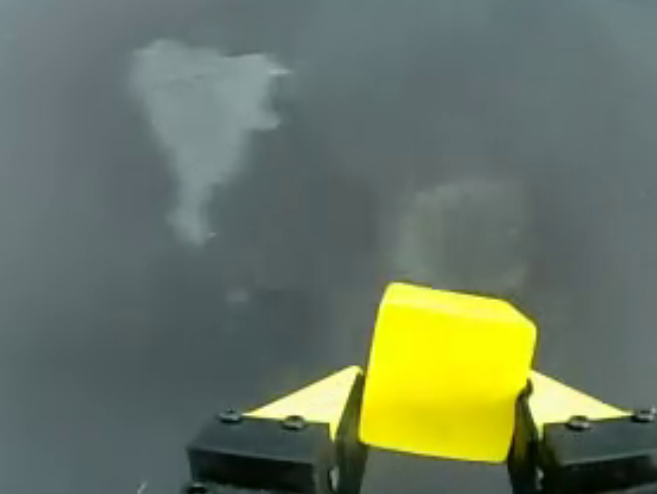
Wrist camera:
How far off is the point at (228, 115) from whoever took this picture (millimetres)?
About 165 millimetres.

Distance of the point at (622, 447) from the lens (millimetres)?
About 66 millimetres.

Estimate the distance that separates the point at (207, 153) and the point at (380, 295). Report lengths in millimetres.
About 74 millimetres.

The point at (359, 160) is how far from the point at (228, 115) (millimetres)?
About 48 millimetres.

